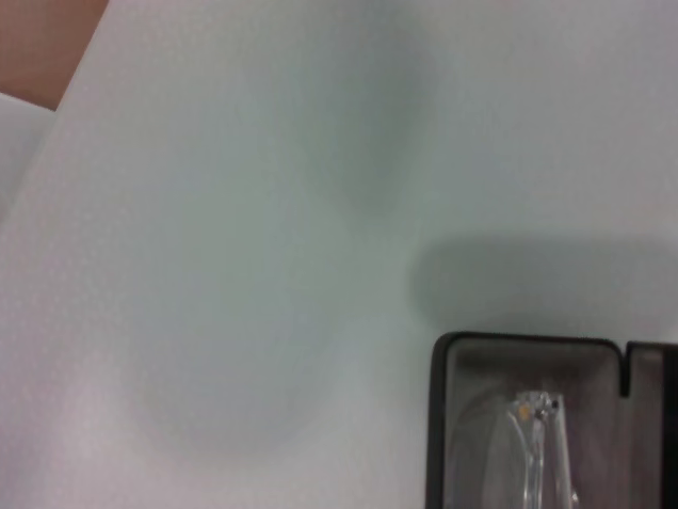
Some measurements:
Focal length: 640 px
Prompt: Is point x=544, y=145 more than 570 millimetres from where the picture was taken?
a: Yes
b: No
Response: b: No

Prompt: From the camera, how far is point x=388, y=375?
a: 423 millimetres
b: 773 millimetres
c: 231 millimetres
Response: c: 231 millimetres

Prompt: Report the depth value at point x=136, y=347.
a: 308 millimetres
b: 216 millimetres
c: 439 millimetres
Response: b: 216 millimetres

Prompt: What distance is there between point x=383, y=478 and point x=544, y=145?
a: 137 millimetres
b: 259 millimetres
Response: a: 137 millimetres

